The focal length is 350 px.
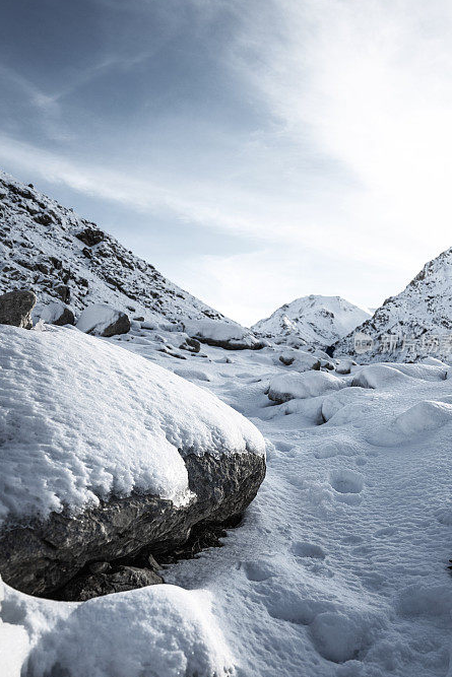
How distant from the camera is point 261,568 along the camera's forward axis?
2916mm

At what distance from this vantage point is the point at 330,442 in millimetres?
5584

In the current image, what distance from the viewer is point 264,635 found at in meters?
2.28

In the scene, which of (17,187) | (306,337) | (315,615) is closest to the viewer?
(315,615)

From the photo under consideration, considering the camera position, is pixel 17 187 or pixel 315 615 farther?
pixel 17 187

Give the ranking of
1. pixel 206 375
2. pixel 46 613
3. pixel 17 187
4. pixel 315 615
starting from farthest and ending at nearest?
pixel 17 187 > pixel 206 375 > pixel 315 615 > pixel 46 613

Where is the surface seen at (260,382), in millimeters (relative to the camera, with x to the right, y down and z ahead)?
(1079, 1356, 10595)

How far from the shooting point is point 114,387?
10.6 feet

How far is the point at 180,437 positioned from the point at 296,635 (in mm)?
1646

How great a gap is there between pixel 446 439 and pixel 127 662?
4.70 m

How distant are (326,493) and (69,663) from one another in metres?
3.32

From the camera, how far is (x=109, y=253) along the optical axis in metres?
35.7

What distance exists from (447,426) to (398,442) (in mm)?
733

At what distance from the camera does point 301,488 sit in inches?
177

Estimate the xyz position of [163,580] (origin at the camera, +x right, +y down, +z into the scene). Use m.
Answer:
(-0.47, 1.83, 2.62)

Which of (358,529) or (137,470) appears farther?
(358,529)

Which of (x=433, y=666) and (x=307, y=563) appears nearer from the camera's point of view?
(x=433, y=666)

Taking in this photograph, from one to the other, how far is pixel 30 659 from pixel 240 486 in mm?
2225

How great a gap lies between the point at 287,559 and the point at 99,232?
39.0 m

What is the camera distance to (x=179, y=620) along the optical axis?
6.31 ft

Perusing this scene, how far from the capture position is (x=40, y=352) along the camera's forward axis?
312cm

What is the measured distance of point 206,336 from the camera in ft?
63.3

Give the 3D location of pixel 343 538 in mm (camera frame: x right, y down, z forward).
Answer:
(1202, 2039, 3441)
